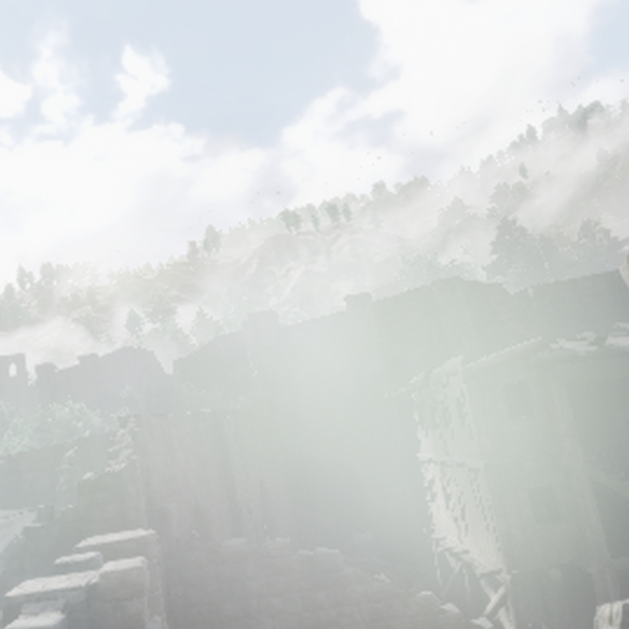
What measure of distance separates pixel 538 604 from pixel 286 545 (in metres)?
10.3

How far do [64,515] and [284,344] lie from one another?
2081 cm

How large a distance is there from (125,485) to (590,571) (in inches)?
481

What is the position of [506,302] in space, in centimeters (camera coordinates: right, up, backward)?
(872, 50, -3724)

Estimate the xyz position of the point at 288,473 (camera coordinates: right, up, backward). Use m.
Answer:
(-1.51, -7.81, -36.96)

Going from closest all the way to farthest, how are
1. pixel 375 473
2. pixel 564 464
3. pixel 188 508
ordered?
pixel 564 464, pixel 188 508, pixel 375 473

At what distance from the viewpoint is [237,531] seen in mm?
27379

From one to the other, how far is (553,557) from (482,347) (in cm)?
1668

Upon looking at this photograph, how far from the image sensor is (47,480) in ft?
131

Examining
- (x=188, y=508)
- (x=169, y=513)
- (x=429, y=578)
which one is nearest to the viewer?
(x=169, y=513)

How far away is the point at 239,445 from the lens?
1191 inches

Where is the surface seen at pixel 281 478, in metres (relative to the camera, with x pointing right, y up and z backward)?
(-1.77, -7.74, -35.52)

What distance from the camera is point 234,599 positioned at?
790 inches

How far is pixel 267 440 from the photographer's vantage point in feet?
113

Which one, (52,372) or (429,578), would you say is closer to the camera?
(429,578)

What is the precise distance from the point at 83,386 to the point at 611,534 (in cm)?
5055

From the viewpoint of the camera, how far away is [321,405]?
37973mm

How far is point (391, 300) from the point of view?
125 feet

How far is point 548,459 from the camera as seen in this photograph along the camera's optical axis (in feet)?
71.6

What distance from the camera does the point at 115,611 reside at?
11205mm

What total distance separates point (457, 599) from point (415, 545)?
19.1 feet

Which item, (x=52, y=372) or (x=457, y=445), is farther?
(x=52, y=372)

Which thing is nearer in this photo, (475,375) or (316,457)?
(475,375)
